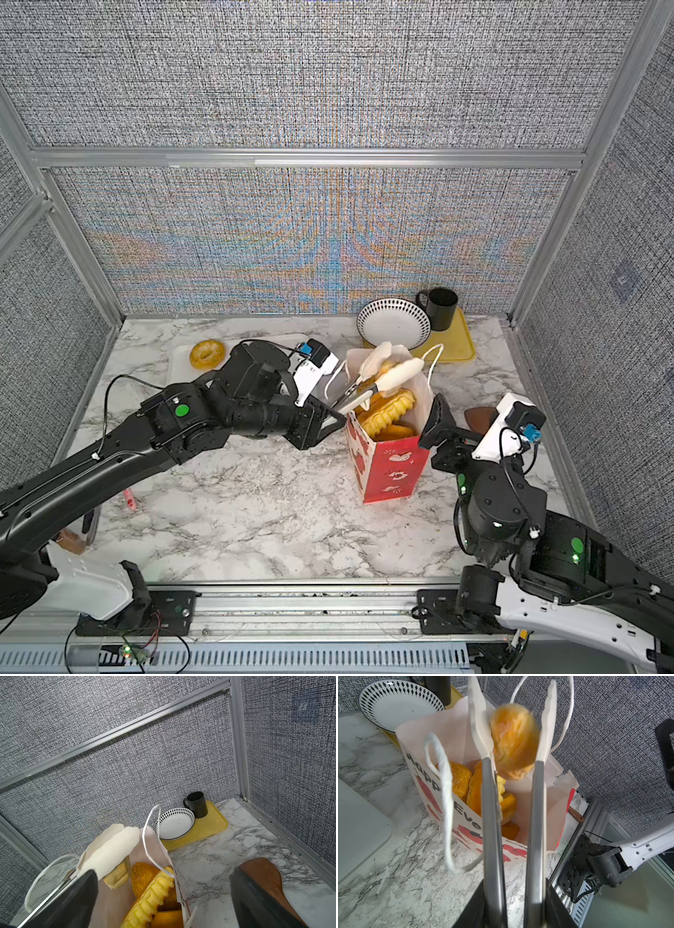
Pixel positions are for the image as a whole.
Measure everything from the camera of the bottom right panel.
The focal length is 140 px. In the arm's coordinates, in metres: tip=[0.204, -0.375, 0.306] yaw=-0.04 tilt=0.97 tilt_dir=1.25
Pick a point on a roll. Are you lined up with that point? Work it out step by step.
Roll: pixel (513, 741)
Going straight down, the gripper lands at: (468, 879)
Offset right in the image ≈ -0.009 m (measured in the arm's xy plane; from this camera angle, the point appears right of the landing spot)
Offset up in the image ≈ 0.094 m
Image right, in the arm's axes = (cos(yaw), sin(yaw)) = (cos(-0.04), sin(-0.04)) = (0.999, -0.040)
Image up, in the arm's axes = (-sin(yaw), cos(yaw)) = (0.040, 0.999)
Move = offset right × image right + offset up × image up = -0.009 × (0.999, -0.040) + 0.094 × (0.040, 0.999) = (-0.005, 0.094) m
New position = tip + move = (0.204, -0.375) + (-0.005, 0.094) = (0.199, -0.281) m
Length of the move = √((-0.005)² + 0.094²) = 0.094 m
Lined up (within 0.02 m)? 0.094 ≥ 0.02, so no
